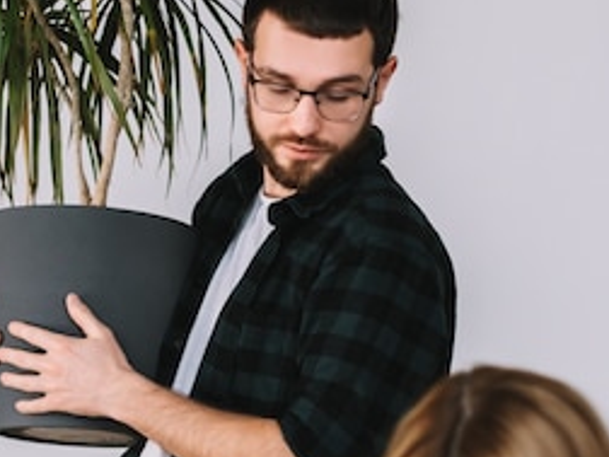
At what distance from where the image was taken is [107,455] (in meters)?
4.80

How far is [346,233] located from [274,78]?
168mm

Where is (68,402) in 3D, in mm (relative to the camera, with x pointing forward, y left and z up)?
(1605, 243, -180)

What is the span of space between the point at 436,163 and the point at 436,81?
26 centimetres

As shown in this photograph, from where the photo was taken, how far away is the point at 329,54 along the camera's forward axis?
153cm

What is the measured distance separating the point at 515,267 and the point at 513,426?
3.98 metres

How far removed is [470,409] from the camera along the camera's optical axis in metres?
1.12

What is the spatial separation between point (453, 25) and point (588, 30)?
434mm

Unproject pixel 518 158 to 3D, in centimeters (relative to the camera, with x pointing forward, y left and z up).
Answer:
(501, -67, 22)

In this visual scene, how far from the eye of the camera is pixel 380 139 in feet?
5.40

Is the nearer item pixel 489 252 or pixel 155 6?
pixel 155 6

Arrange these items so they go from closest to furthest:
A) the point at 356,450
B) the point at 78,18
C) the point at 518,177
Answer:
the point at 356,450, the point at 78,18, the point at 518,177

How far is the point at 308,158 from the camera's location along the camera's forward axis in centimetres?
157

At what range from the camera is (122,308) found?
5.52 ft

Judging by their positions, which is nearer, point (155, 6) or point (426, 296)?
point (426, 296)

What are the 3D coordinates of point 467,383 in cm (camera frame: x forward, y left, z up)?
(115, -12, -11)

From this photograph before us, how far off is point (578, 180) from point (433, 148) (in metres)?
0.48

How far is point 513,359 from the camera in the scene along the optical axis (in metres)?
5.06

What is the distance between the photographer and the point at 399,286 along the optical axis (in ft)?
4.99

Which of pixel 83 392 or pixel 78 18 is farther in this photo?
pixel 78 18

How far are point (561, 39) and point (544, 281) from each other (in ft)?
2.49

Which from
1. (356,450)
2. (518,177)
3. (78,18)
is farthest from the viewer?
(518,177)

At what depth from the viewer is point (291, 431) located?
149 centimetres
